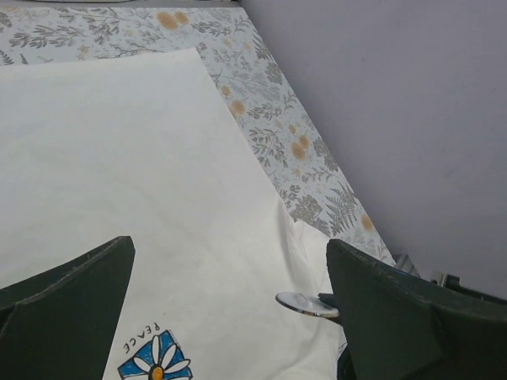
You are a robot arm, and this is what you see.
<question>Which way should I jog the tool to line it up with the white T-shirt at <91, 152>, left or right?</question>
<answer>left</answer>
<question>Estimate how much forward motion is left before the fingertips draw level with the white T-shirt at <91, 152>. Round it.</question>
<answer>10 inches</answer>
